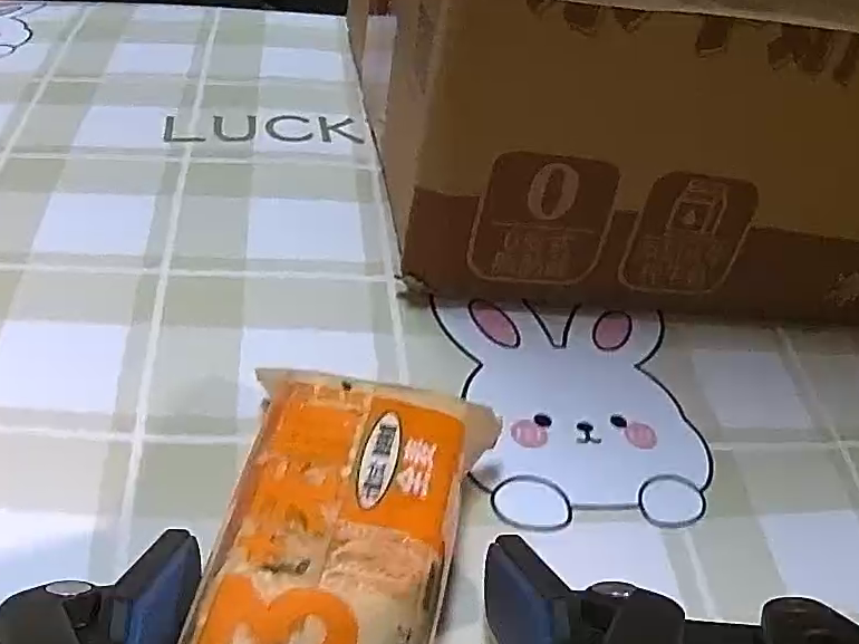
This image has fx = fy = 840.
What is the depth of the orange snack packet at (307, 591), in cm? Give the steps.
Actual size ≈ 4.4 cm
Edge pixels: (210, 562), (436, 631)
Size in the image = sqrt((436 - 210)^2 + (631 - 562)^2) = 236 px
Distance from the camera = focal length * actual size / size in the image = 840 * 4.4 / 236 = 15.7 cm
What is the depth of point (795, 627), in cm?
8.5
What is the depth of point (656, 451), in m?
0.218
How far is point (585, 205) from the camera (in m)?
0.218
